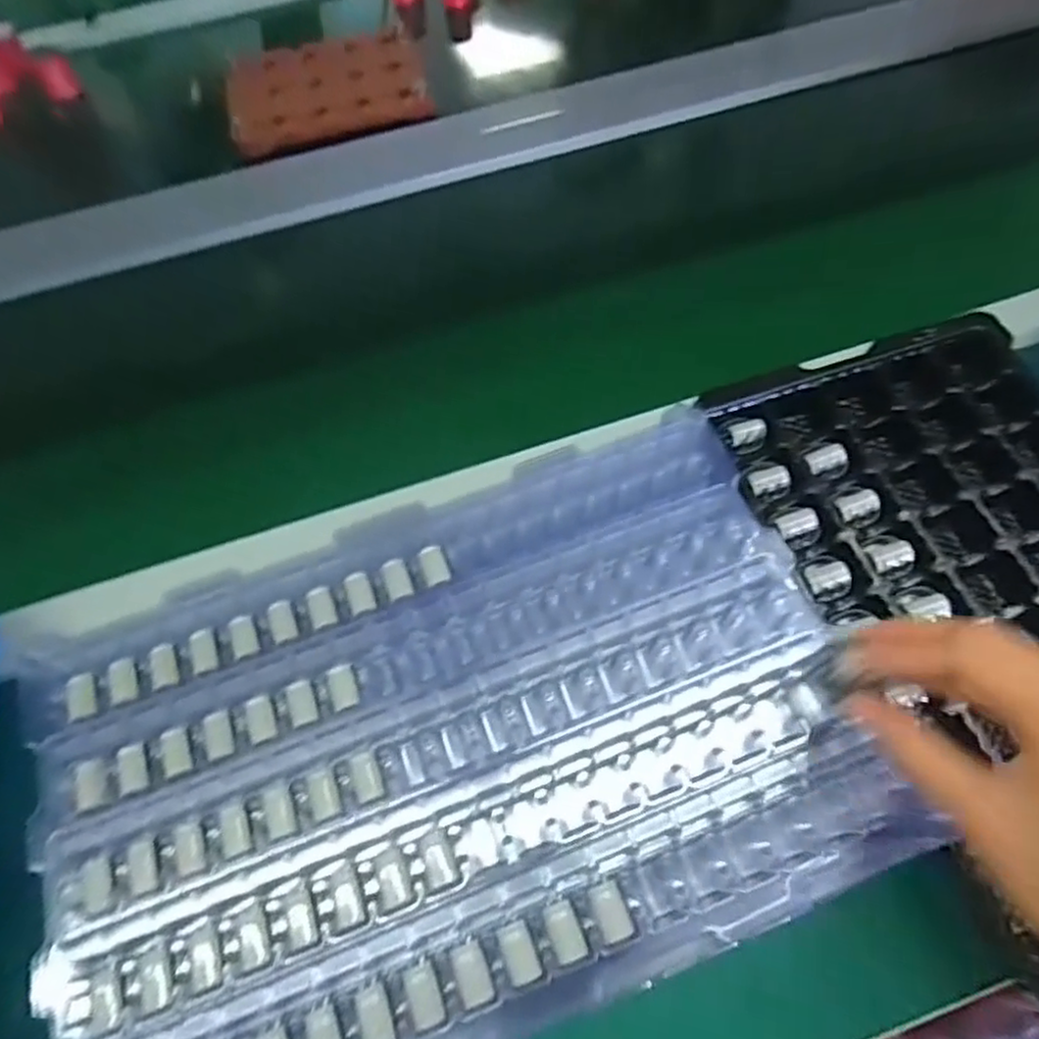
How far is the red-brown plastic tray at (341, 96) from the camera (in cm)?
66.4
